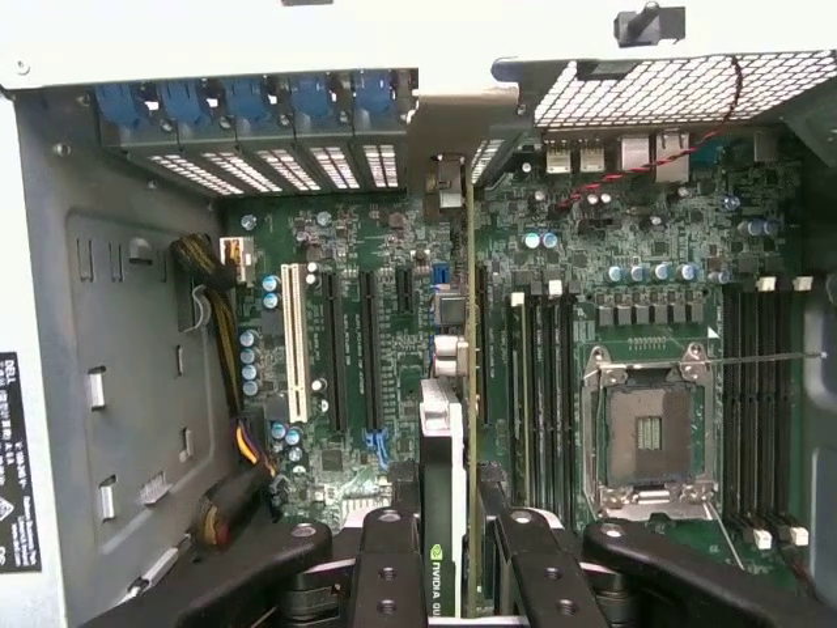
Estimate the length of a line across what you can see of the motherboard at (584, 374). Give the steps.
True span ≈ 31.5 cm
Opposite edges: (246, 396), (798, 361)
Span in the image = √((798 − 246)² + (396 − 361)²) = 553 px
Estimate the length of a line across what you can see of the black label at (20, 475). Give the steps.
True span ≈ 5.1 cm
Opposite edges: (20, 395), (20, 571)
Span in the image = 571 − 395 = 176 px
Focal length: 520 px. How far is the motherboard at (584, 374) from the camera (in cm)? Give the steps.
Depth = focal length × true span ÷ span in the image = 520 × 31.5 ÷ 553 = 29.6 cm
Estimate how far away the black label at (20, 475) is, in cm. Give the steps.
Depth = focal length × true span ÷ span in the image = 520 × 5.1 ÷ 176 = 15.1 cm
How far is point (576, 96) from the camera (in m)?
0.204
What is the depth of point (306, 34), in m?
0.134
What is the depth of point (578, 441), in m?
0.293
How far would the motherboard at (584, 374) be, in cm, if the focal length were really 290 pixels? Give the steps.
Depth = focal length × true span ÷ span in the image = 290 × 31.5 ÷ 553 = 16.5 cm
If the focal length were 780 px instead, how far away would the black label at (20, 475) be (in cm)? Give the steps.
Depth = focal length × true span ÷ span in the image = 780 × 5.1 ÷ 176 = 22.6 cm
